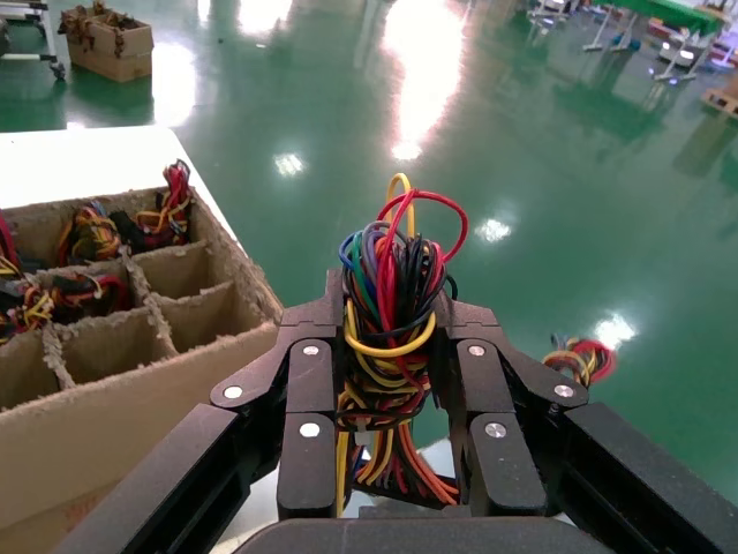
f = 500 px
The image puts pixel <371, 73> at a depth of 3.9 m.
The range from the camera to pixel <240, 286> is 0.5 m.
The camera sees pixel <226, 241> at a depth of 0.6 m.
